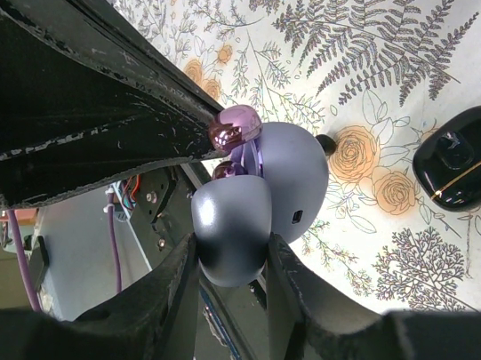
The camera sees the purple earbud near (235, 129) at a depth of 12.1 cm.
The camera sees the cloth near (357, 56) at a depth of 26.2 cm.
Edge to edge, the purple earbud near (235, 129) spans 1.7 cm.
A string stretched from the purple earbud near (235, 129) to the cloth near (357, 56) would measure 18.0 cm.
